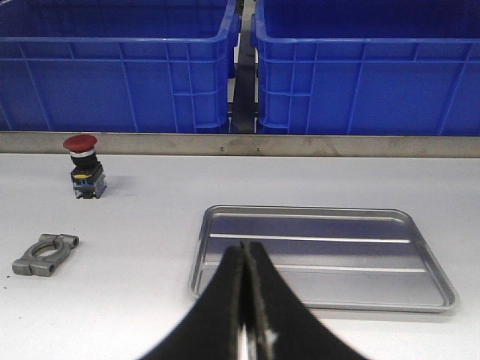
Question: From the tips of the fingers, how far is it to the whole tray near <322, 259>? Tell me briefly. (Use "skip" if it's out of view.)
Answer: Looks like 27.4 centimeters.

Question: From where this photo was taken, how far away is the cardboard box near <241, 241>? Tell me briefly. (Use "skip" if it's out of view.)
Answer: skip

